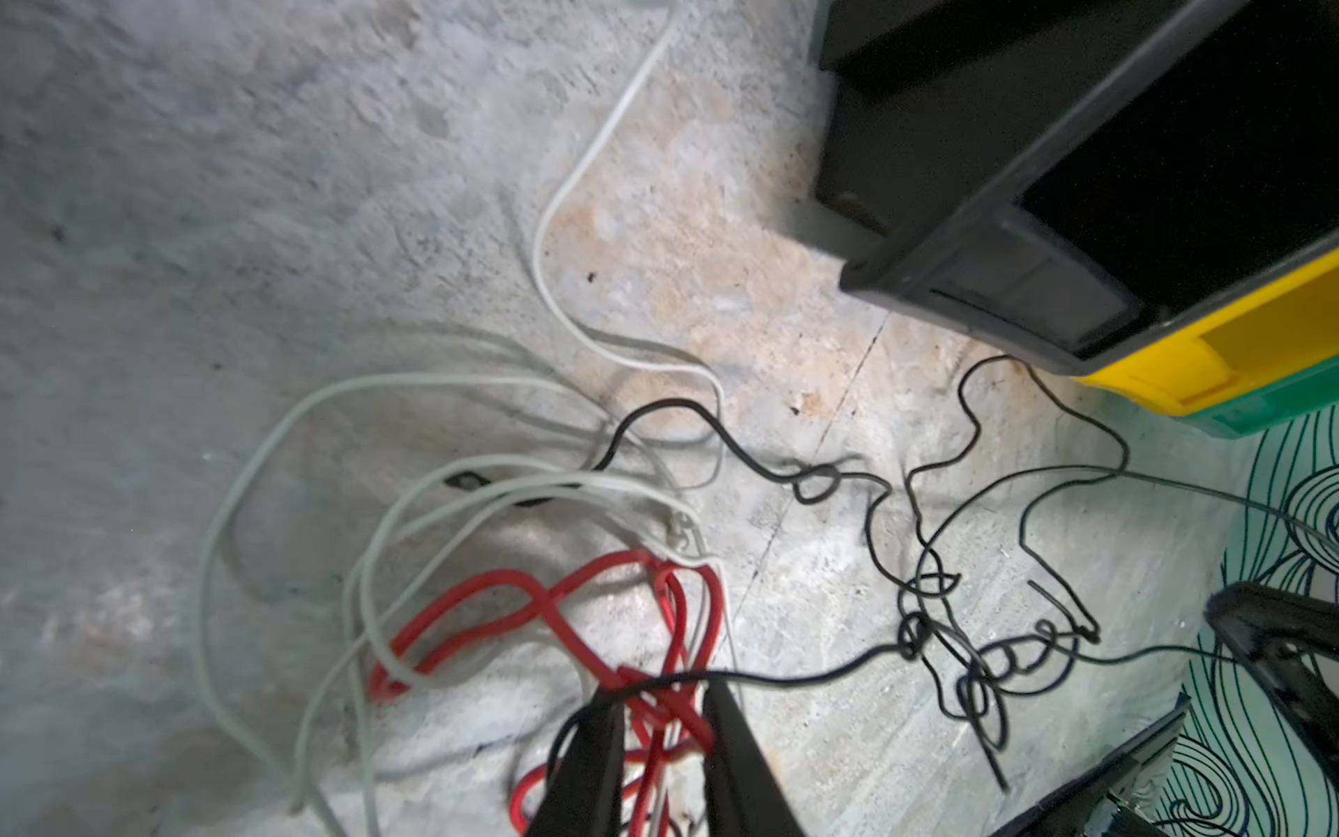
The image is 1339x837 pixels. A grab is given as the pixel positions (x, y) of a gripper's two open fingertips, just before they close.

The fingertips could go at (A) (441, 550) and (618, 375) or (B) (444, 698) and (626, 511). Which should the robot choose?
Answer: B

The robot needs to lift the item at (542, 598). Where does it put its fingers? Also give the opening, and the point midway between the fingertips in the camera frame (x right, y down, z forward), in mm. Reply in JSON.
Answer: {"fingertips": [[494, 656], [580, 545]], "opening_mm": 27, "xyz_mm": [-26, 34, 100]}

